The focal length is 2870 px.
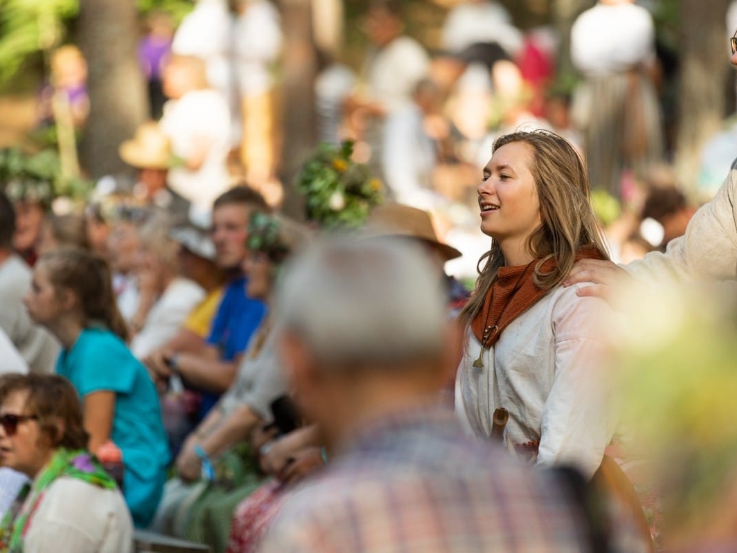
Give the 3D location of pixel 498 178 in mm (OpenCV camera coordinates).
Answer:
(391, -294, 8634)

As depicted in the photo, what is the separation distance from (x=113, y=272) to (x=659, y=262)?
11102mm

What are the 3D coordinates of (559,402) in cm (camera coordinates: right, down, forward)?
(52, 34, 782)

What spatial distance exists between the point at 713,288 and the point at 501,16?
2812cm

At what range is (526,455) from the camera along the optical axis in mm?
8213

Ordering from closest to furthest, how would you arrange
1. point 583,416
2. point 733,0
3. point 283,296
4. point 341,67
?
1. point 283,296
2. point 583,416
3. point 733,0
4. point 341,67

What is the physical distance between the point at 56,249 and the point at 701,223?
5671mm

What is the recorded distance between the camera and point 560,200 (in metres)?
8.53

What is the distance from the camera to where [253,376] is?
13568mm

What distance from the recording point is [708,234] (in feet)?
28.5

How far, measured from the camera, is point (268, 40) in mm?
29215

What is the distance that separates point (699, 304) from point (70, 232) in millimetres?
15205

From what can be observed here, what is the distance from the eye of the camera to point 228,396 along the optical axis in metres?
14.2

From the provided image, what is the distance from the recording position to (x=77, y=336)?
1329cm

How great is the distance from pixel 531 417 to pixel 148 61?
25.5 metres

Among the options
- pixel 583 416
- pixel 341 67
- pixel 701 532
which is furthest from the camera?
pixel 341 67

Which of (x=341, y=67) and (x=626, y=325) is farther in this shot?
(x=341, y=67)

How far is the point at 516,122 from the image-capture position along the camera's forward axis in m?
25.2

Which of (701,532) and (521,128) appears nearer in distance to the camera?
(701,532)

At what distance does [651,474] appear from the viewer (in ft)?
13.7

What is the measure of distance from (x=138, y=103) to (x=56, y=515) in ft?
53.4

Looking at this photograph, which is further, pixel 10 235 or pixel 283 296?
pixel 10 235

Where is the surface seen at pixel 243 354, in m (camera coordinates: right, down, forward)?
(-0.64, 0.40, 14.71)
